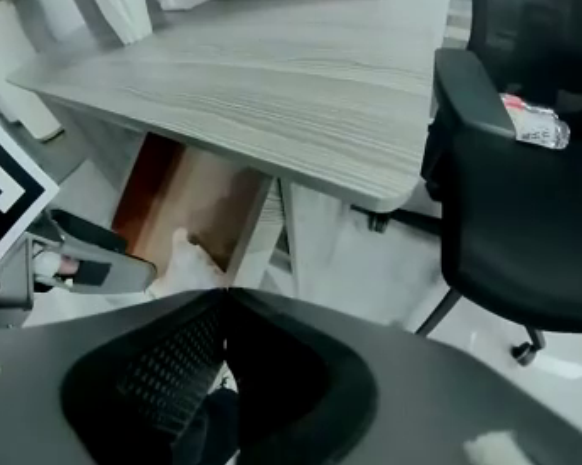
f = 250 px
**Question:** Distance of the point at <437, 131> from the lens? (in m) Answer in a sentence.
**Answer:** In this image, the depth of the point at <437, 131> is roughly 0.413 m.

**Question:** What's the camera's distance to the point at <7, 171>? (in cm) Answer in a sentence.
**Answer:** The camera sees the point at <7, 171> at a depth of 7.5 cm.

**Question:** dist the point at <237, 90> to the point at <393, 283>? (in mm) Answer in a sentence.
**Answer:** A straight line from the point at <237, 90> to the point at <393, 283> would be 769 mm long.

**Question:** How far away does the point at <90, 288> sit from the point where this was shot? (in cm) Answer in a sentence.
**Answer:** The camera is separated from the point at <90, 288> by 15.1 cm.

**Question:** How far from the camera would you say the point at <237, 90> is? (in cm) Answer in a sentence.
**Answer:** The range from the camera to the point at <237, 90> is 15.9 cm.

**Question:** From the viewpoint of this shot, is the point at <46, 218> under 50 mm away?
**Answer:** no

